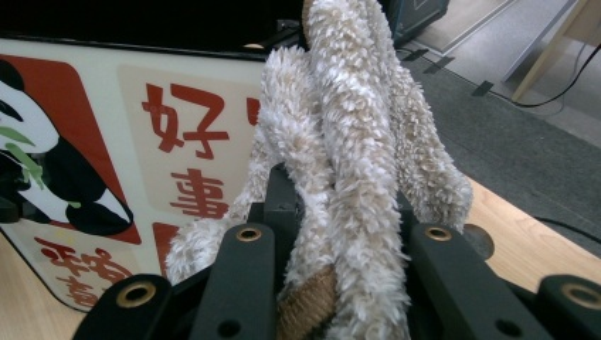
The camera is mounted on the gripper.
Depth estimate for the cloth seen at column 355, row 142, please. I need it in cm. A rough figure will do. 8
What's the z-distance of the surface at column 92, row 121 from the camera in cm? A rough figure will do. 18
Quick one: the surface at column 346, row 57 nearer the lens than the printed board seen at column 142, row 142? yes
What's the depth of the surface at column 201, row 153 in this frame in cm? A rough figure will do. 17
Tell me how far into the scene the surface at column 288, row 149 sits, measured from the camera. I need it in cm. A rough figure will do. 9
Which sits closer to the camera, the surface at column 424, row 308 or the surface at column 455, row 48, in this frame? surface at column 424, row 308
